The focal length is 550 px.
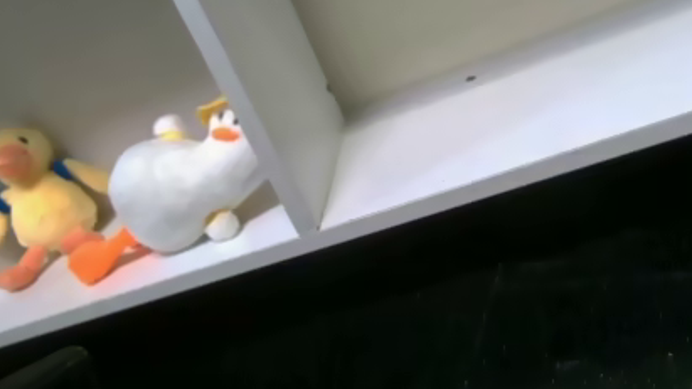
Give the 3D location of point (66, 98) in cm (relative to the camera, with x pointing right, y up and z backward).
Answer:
(-23.3, 8.0, -46.5)

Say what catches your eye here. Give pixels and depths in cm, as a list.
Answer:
- yellow plush duck (29, 206): 45.1 cm
- white plush goose (169, 189): 35.0 cm

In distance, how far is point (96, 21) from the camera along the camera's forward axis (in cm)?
43.0

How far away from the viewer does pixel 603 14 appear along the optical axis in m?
0.437

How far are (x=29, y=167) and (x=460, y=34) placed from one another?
1.209ft

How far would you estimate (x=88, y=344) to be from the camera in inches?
20.54

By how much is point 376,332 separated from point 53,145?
1.077 feet

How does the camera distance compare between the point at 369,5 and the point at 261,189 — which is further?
the point at 369,5

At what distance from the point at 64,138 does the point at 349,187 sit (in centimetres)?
28.0

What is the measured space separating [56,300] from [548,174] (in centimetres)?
34.0

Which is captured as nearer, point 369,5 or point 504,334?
point 504,334

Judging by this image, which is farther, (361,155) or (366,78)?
(366,78)

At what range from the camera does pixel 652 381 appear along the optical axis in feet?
0.295

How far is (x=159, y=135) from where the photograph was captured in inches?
14.78

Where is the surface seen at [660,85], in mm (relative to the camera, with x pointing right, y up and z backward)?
(177, 62, -304)

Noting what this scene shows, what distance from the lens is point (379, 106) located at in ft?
1.532

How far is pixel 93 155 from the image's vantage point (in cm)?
48.9

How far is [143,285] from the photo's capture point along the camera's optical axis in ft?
1.169
